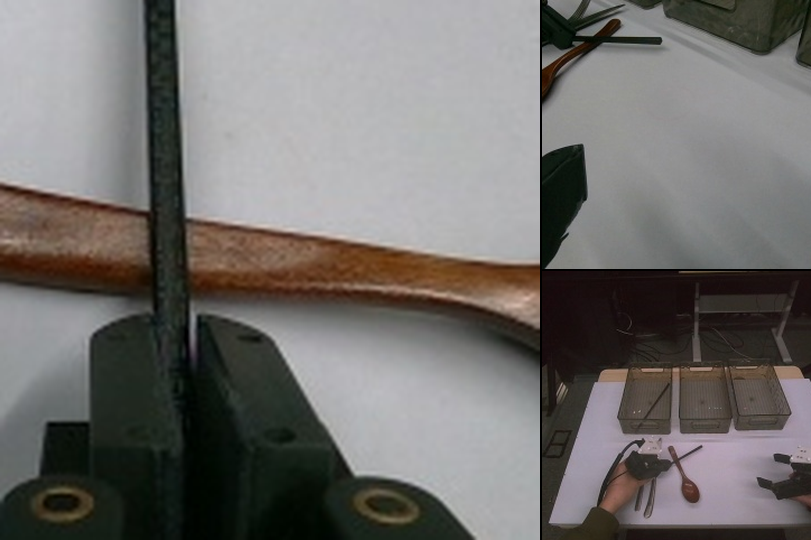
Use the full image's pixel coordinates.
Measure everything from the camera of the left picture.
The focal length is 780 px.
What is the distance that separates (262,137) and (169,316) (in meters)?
0.06

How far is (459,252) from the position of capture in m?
0.14

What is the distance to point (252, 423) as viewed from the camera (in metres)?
0.08

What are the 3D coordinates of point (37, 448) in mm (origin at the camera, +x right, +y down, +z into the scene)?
(-33, 25, 106)

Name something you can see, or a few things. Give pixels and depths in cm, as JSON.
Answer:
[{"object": "wooden spoon", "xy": [456, 287], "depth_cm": 12.4}, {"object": "thin black chopstick", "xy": [162, 119], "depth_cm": 11.6}]

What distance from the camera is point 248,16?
16.3cm

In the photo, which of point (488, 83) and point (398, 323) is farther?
point (488, 83)

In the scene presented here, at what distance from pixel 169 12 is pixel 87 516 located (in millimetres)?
95

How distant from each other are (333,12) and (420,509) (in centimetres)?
12.3

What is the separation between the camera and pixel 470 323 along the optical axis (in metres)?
0.14

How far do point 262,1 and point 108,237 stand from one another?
2.84 inches

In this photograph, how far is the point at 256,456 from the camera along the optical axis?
7.3 cm

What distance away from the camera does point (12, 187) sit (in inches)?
4.76

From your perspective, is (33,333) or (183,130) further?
(183,130)

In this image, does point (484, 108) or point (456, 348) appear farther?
point (484, 108)

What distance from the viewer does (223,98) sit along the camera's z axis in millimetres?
150

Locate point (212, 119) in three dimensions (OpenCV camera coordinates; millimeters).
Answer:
(-11, -28, 146)

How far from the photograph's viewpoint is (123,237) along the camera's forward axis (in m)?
0.12
